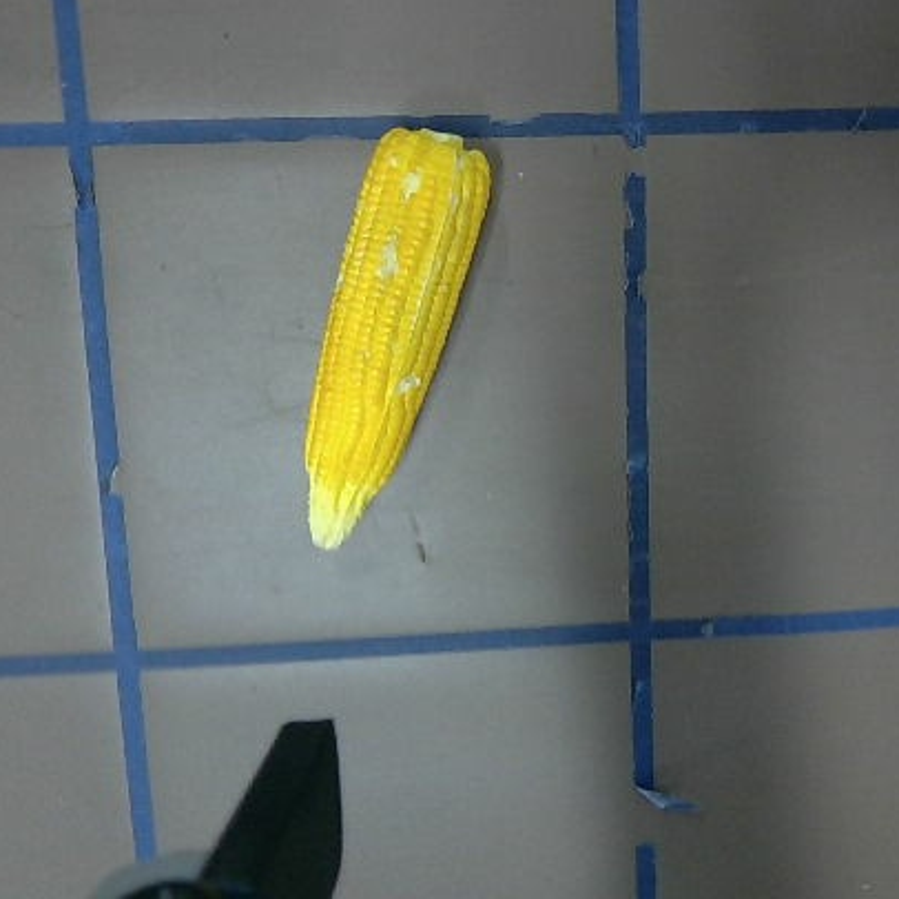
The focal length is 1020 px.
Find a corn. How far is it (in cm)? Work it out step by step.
Location: (421, 202)
Edge pixels: (324, 547), (441, 137)
Size in pixels = √((441 − 324)² + (547 − 137)²) = 426 px
True size ≈ 17.8 cm
Depth = focal length × true size / size in pixels = 1020 × 17.8 / 426 = 42.6 cm
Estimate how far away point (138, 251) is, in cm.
43.1
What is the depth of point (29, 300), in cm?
43.1
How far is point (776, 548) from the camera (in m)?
0.475
